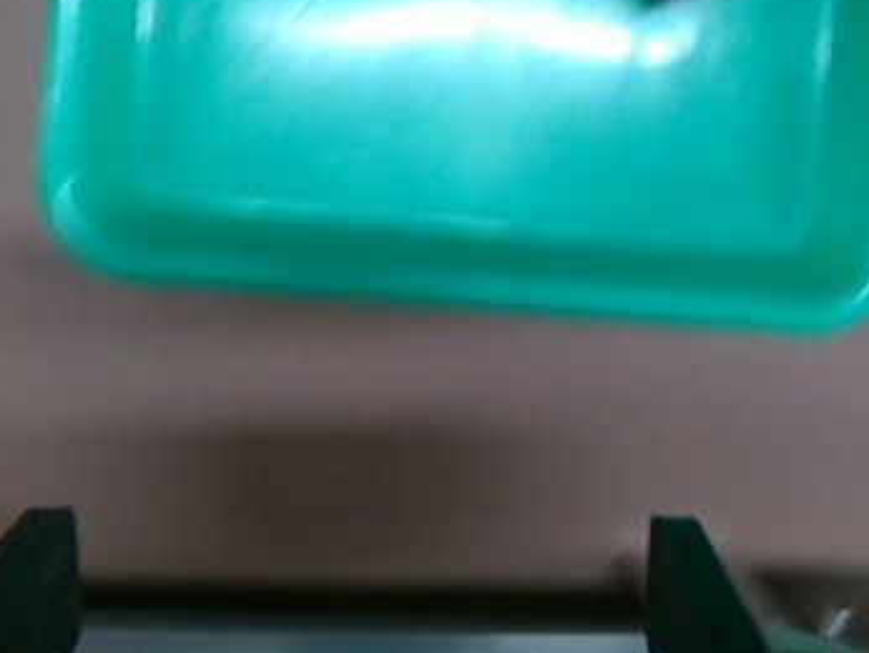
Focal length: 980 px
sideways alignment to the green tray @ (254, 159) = 4.3 cm to the left
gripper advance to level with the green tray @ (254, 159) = 14.2 cm
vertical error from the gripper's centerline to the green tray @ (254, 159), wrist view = 5.2 cm up
